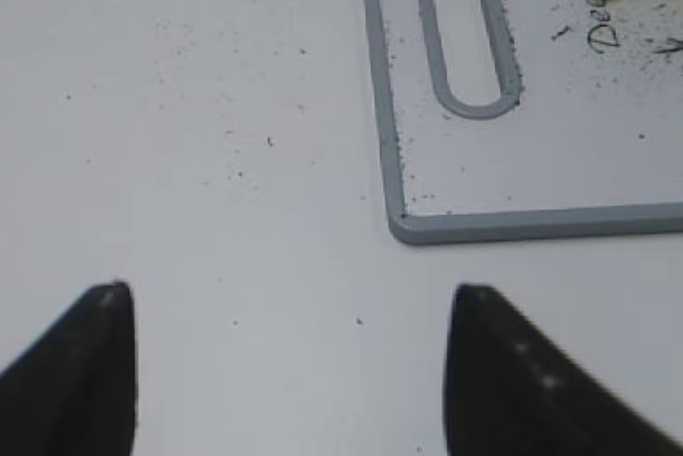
The along-axis distance from the fingertips to the cutting board @ (384, 75) works out to two hundred ninety-eight millimetres.
To line up with the cutting board @ (384, 75), the gripper must shift right.
